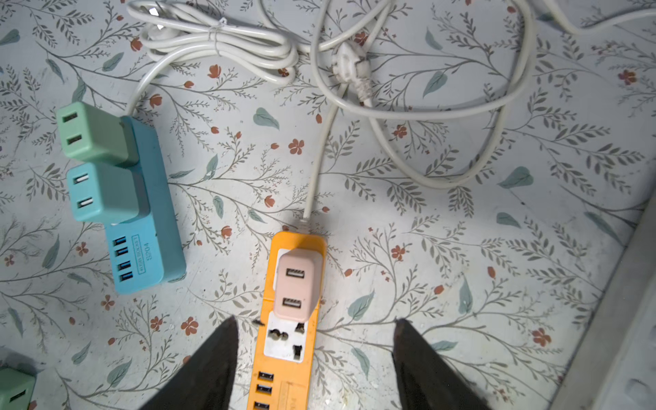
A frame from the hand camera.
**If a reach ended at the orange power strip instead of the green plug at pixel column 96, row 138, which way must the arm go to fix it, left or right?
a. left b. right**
a

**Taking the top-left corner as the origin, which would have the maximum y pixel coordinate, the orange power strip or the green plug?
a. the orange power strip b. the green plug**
a

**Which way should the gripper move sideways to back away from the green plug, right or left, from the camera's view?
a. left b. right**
b

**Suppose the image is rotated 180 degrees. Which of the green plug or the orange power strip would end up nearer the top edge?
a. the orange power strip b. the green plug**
a

